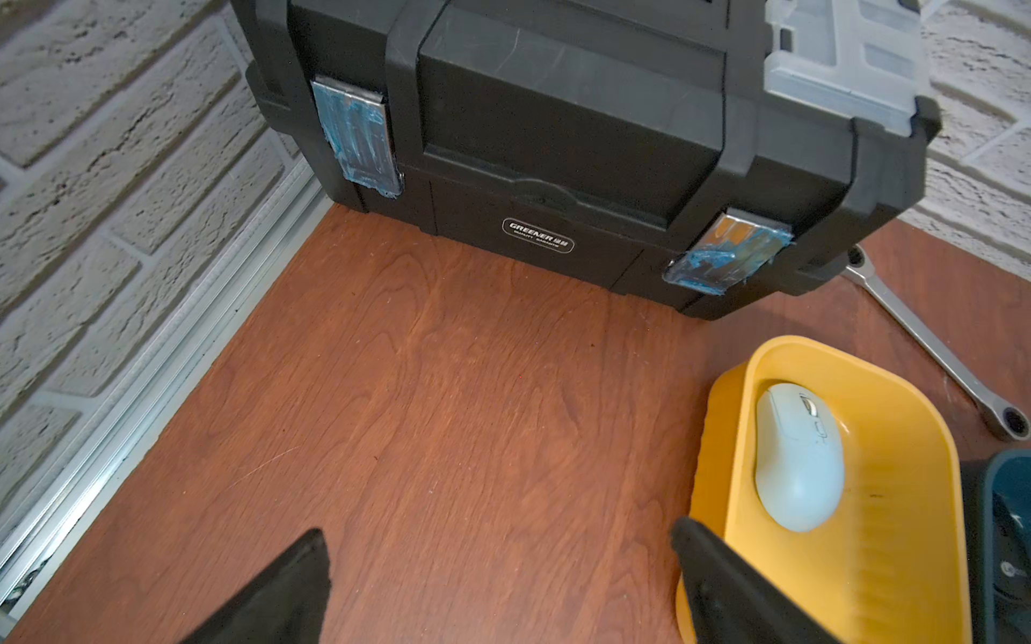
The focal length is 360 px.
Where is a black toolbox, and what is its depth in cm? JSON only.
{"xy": [567, 132], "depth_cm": 20.8}
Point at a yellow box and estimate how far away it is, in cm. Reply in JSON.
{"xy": [875, 573], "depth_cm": 28.0}
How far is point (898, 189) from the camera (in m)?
0.20
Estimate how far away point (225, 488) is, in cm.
26.9
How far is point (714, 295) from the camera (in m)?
0.30
